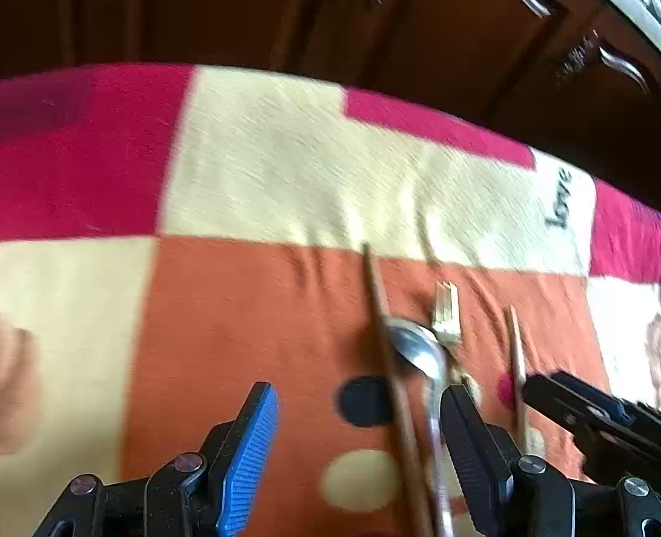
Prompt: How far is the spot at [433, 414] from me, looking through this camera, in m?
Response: 0.184 metres from the camera.

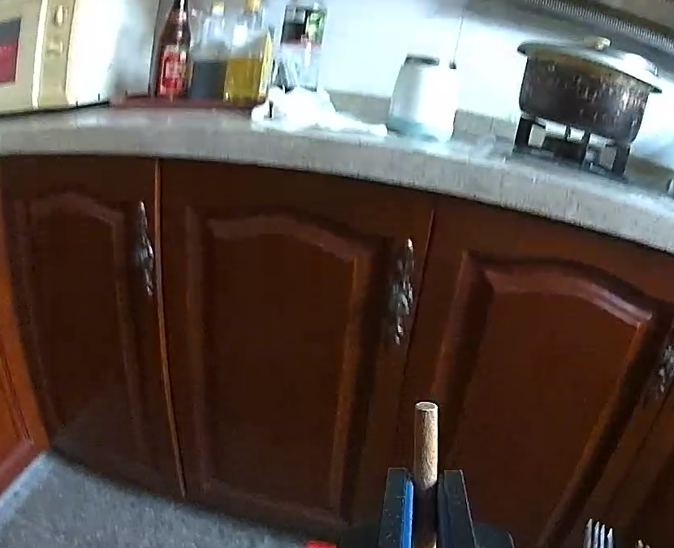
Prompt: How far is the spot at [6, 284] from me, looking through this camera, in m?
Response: 0.850 metres from the camera.

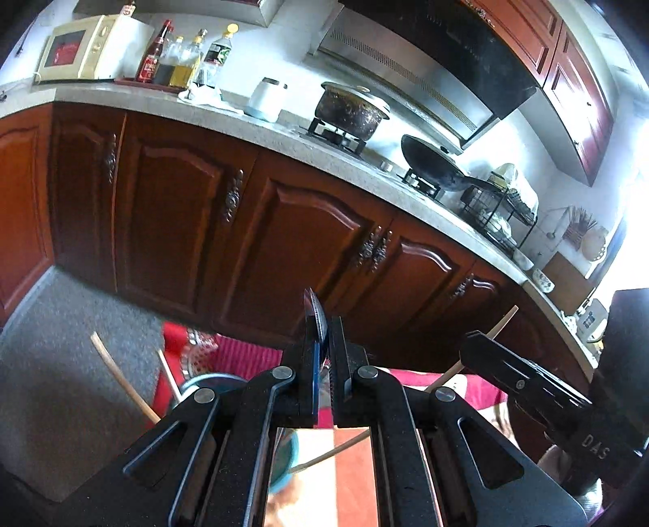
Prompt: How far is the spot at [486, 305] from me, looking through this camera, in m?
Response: 0.941 metres from the camera.

